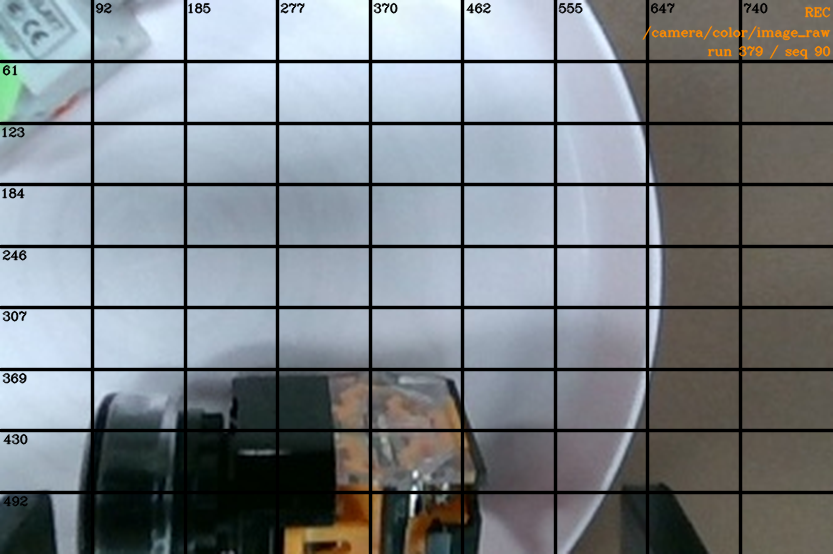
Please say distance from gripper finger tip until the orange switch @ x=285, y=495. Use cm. About 1.1cm straight-line.
